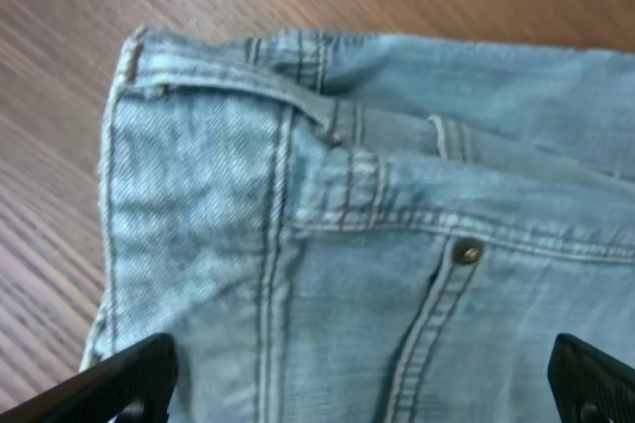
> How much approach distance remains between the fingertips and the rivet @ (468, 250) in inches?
about 2.9 inches
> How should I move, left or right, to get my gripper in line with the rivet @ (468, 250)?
right
